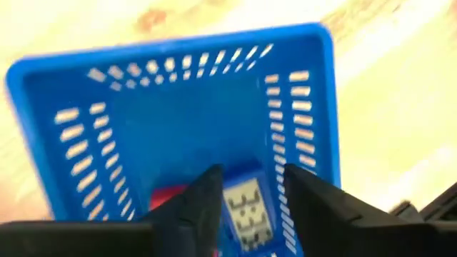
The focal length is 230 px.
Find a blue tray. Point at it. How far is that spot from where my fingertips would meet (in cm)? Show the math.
Where the fingertips would meet: at (251, 171), depth: about 11.0 cm
Blue tray: at (178, 106), depth: about 13.6 cm
Ahead = object depth - fingertip depth = 13.6 - 11.0 = 2.6 cm
Right of the fingertips: about -4.0 cm
Down from the fingertips: about -3.3 cm
Total distance = sqrt(ahead^2 + right^2 + down^2) = sqrt(2.6^2 + (-4.0)^2 + (-3.3)^2) = 5.8 cm
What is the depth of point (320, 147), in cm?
9.9
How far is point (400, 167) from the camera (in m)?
0.17
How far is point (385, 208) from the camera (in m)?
0.18
